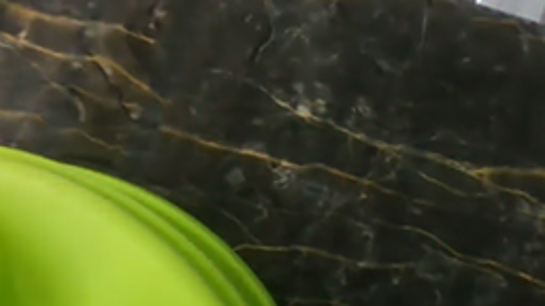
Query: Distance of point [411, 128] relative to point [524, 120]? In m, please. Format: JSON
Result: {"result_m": 0.051}
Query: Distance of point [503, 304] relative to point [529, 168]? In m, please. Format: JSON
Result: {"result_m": 0.062}
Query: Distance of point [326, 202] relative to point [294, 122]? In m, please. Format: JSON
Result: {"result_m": 0.039}
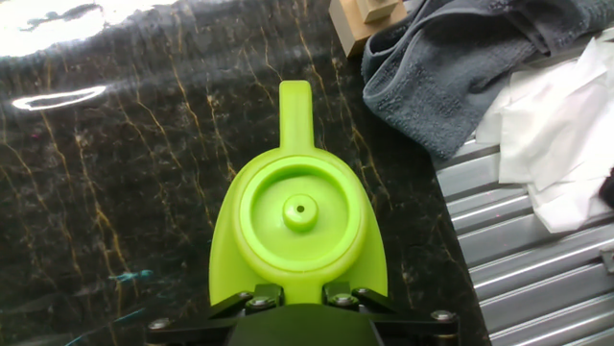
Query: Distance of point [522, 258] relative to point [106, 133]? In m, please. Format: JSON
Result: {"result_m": 0.486}
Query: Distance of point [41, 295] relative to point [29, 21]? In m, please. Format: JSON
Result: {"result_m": 0.295}
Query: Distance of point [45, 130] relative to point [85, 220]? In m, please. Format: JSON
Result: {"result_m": 0.106}
